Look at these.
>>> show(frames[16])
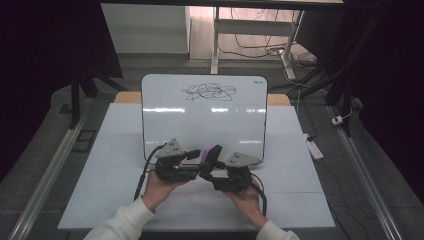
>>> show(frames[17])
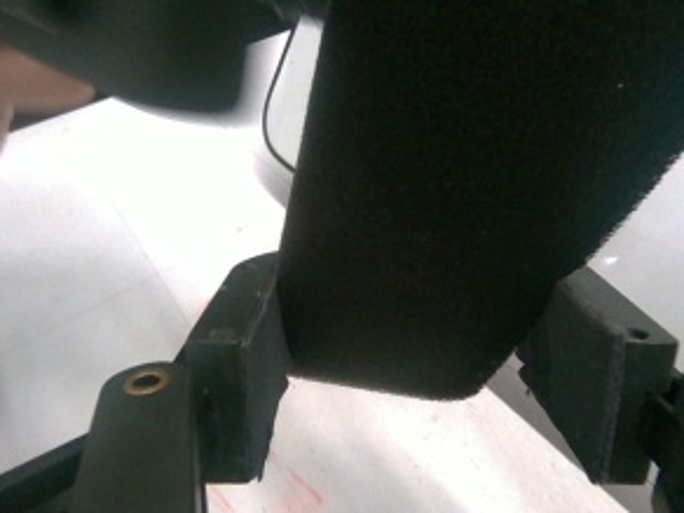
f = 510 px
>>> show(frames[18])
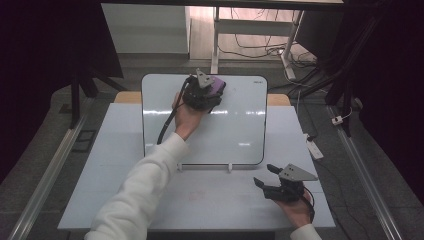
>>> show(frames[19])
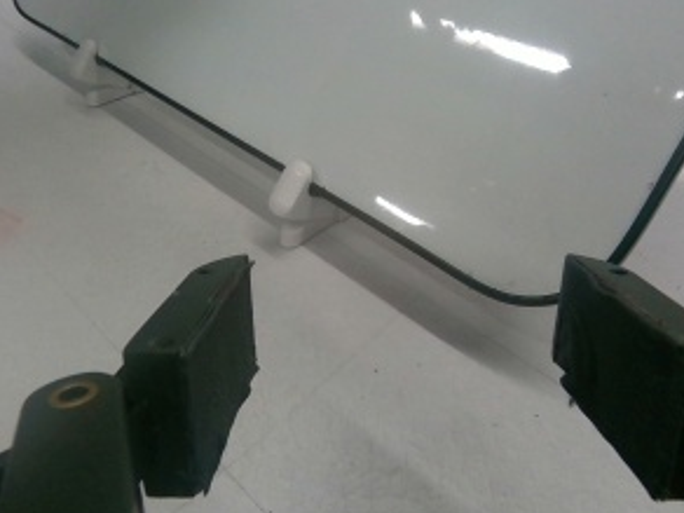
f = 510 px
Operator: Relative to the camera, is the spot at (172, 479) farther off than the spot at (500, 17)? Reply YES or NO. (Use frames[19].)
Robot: NO.
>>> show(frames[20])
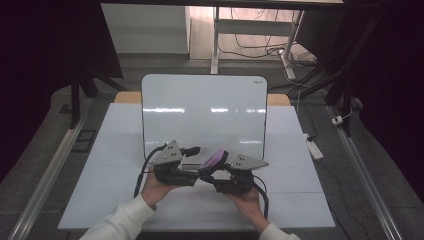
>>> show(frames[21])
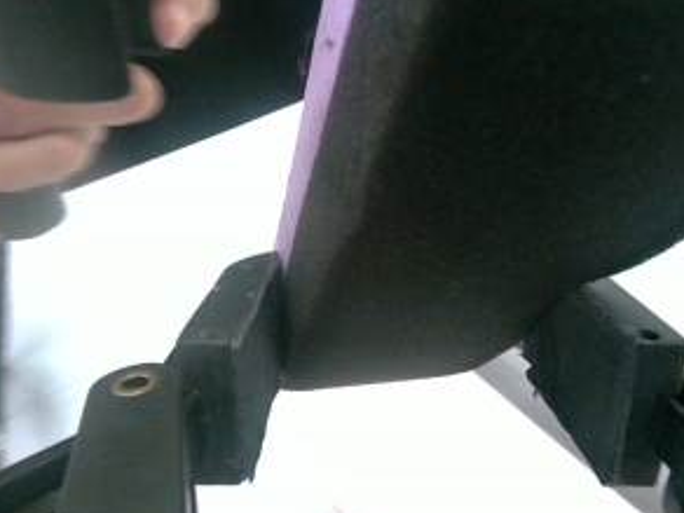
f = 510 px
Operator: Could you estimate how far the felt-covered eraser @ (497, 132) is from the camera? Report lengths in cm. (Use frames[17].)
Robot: 6.6
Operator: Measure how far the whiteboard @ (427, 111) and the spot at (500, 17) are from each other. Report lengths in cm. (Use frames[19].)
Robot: 3.7
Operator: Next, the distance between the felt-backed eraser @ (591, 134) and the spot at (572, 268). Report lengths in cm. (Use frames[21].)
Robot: 2.6
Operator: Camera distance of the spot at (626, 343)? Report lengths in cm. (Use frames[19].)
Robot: 7.6
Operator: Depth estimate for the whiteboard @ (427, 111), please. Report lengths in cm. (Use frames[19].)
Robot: 17.3
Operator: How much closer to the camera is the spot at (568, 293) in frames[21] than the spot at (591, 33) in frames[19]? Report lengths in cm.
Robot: 6.6
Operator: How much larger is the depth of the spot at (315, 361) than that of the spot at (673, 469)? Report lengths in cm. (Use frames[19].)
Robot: 10.6
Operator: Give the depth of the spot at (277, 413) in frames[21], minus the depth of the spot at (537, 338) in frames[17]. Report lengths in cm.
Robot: 13.0
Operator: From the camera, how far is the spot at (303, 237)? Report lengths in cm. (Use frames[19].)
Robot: 21.1
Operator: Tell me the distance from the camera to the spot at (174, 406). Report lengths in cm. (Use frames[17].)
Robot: 6.2
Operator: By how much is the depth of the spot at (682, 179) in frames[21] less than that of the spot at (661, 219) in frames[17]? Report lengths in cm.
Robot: 18.3
